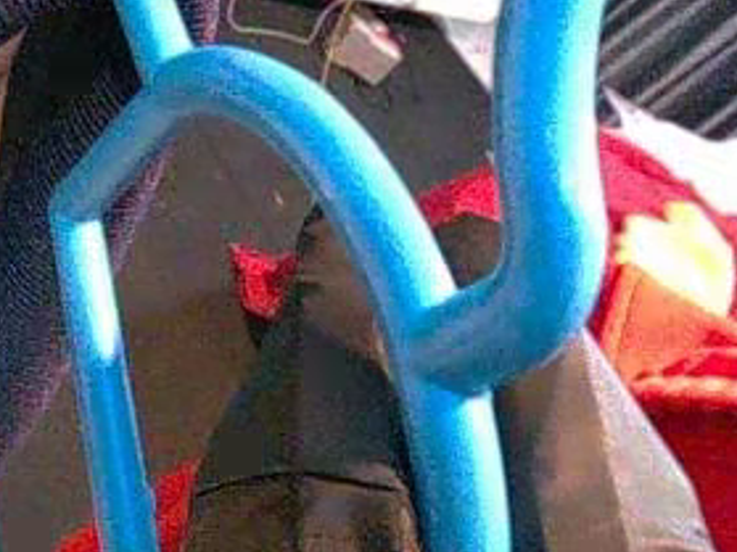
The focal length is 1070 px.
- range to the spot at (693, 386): 0.281 m
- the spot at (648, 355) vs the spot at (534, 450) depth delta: 0.248 m
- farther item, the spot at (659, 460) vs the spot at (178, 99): the spot at (178, 99)
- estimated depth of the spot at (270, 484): 0.066 m
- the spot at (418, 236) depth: 0.069 m
